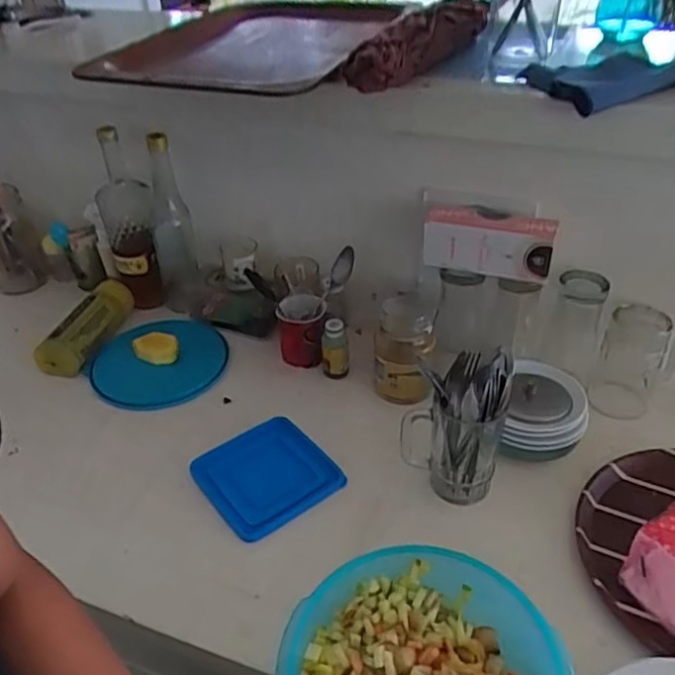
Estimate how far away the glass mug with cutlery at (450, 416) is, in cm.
68.9
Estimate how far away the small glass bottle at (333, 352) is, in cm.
86.0
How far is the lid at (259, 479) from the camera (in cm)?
73.5
